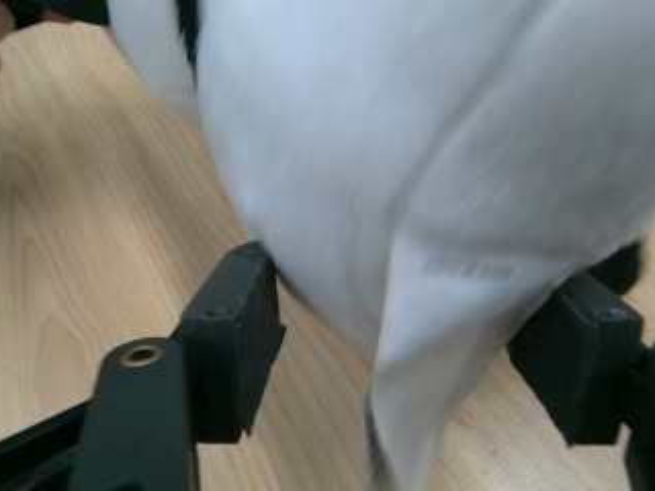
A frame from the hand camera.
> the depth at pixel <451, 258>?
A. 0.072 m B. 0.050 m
A
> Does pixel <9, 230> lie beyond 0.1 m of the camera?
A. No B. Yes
B
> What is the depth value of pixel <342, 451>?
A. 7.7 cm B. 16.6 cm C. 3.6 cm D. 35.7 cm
B
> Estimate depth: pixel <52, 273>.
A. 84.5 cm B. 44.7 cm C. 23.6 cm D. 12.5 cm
C
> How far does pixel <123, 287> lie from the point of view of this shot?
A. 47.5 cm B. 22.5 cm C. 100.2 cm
B
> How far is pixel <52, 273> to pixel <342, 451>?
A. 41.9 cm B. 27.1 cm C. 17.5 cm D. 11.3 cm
C
